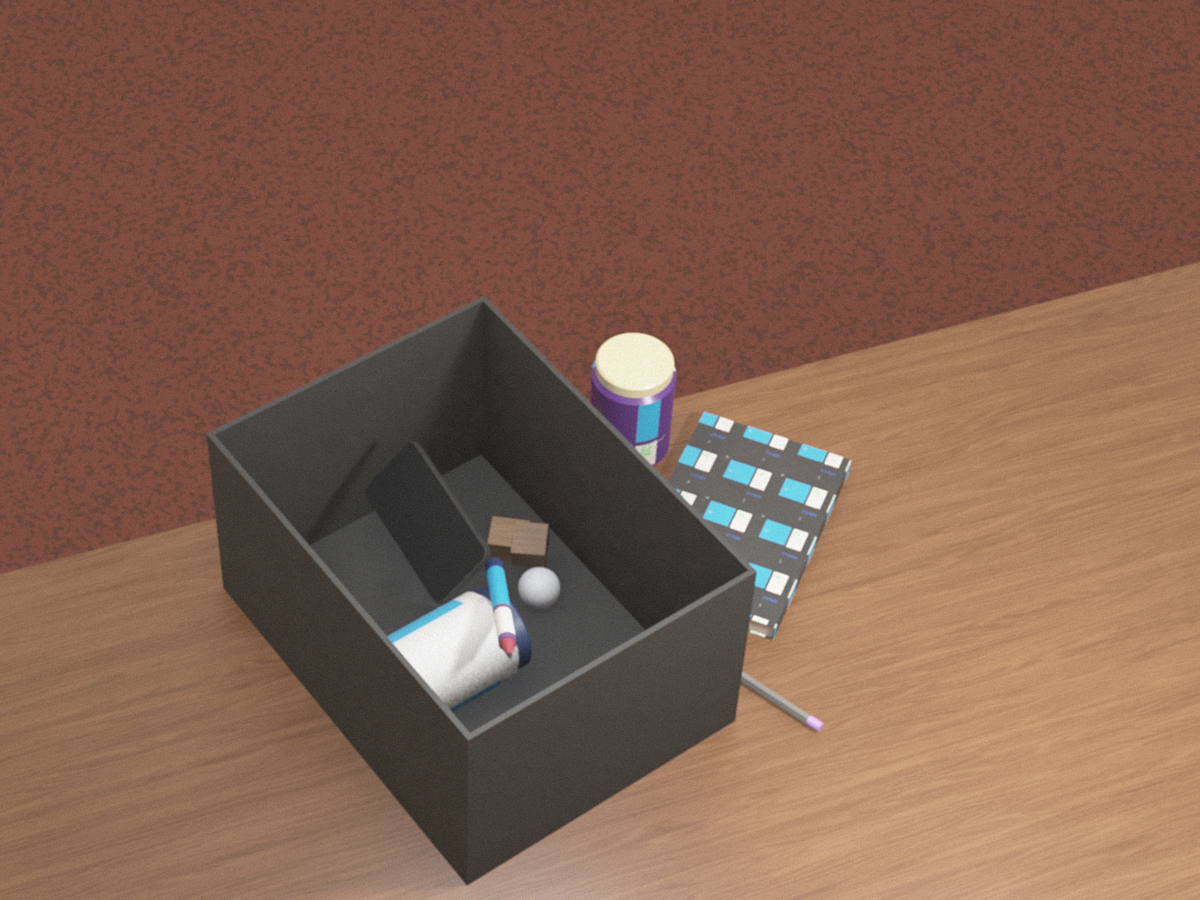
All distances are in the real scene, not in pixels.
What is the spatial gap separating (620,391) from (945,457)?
354mm

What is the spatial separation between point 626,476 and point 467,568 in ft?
0.549

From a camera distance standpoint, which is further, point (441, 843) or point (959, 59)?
point (959, 59)

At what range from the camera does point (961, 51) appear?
12.880 ft

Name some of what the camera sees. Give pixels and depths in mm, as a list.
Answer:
- phone [427, 523]: 2317 mm
- cube [529, 544]: 2350 mm

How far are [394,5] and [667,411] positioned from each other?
1.665 meters

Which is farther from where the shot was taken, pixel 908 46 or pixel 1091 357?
pixel 908 46

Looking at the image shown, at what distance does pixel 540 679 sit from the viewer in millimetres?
2329

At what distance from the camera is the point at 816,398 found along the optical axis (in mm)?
2582

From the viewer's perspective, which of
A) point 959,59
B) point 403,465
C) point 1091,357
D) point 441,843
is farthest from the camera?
point 959,59

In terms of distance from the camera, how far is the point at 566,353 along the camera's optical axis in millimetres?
3462

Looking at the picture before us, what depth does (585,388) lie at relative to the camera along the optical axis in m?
3.420

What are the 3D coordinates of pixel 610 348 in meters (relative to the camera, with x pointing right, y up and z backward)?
(0.010, 0.098, -2.444)

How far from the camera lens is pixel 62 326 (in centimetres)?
345.3

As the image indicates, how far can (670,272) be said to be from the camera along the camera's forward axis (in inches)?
140.75

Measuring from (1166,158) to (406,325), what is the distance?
3.889 feet

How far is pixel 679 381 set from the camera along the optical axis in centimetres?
343.7

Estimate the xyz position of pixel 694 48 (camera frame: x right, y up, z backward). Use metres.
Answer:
(0.146, 0.621, -3.902)
